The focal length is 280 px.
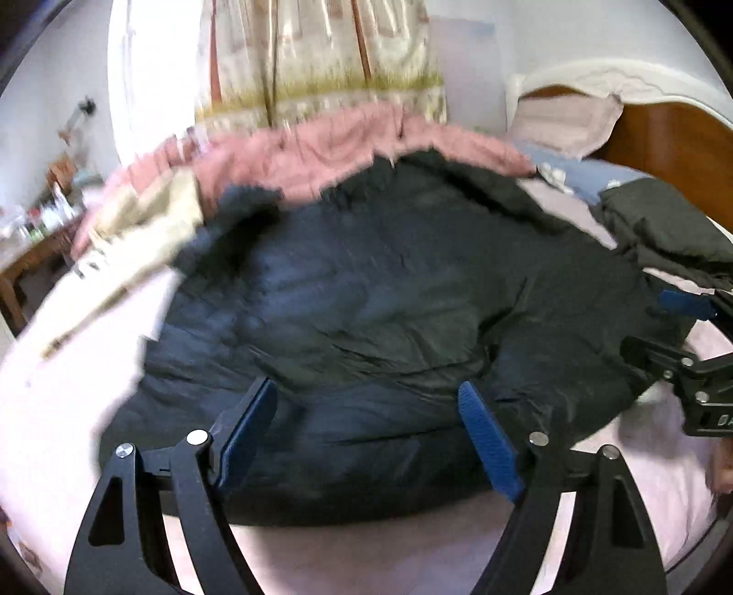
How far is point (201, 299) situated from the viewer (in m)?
0.265

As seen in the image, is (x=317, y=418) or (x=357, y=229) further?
(x=357, y=229)

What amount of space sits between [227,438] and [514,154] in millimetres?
782

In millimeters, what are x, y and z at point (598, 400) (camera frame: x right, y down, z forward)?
(151, 61, 127)

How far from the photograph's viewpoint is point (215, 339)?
0.210 metres

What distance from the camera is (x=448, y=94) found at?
1.068 metres

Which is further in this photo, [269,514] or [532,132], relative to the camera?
[532,132]

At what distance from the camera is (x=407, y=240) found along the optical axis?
32.6 cm

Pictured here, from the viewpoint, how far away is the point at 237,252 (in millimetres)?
348

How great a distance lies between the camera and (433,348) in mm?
176

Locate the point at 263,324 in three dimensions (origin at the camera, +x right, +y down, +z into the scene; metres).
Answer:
(-0.083, 0.015, 0.221)

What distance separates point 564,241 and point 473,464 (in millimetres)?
314

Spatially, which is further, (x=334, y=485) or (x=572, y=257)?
(x=572, y=257)

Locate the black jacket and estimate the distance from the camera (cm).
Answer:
(367, 293), 23.3 cm

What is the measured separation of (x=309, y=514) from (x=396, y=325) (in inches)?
5.31

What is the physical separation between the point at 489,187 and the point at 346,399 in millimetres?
396

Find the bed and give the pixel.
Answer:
[69,412]

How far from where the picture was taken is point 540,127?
0.699m

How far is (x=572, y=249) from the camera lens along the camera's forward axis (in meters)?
0.267
